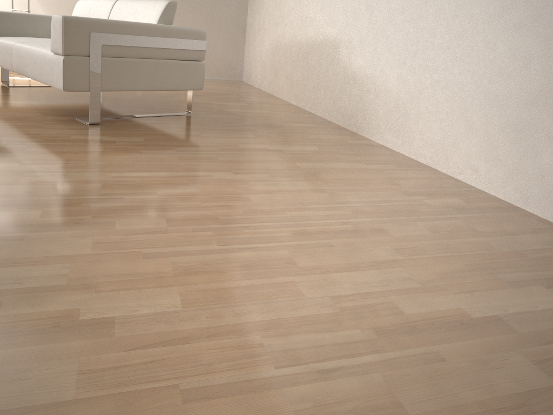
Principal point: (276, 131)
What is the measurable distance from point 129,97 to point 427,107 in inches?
92.4

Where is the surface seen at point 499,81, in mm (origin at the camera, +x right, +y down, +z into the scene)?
(922, -206, 1953)

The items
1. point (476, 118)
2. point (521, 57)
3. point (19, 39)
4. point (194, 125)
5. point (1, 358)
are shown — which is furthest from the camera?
point (19, 39)

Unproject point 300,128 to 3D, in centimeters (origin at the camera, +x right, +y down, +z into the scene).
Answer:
(16, -2, 308)

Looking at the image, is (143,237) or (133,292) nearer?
(133,292)

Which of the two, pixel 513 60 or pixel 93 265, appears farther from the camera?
pixel 513 60

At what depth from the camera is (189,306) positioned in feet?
3.23

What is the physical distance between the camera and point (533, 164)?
1786 millimetres

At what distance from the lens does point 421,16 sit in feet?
8.09

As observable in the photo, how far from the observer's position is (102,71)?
2.60 m

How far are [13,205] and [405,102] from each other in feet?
6.34

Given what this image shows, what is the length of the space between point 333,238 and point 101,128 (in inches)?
64.4

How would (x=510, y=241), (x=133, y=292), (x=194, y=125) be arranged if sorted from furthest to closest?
(x=194, y=125) > (x=510, y=241) > (x=133, y=292)

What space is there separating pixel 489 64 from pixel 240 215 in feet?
4.16

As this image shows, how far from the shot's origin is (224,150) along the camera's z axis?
2318 millimetres

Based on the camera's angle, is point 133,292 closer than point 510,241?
Yes

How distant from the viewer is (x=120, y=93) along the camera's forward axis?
3.92 meters

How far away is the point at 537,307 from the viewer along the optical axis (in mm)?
1103

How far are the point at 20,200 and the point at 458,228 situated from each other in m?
1.40

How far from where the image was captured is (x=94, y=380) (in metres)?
0.75

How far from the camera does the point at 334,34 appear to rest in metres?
3.45

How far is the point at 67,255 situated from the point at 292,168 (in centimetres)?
113

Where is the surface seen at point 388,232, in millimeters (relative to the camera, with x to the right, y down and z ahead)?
(349, 314, 1472)
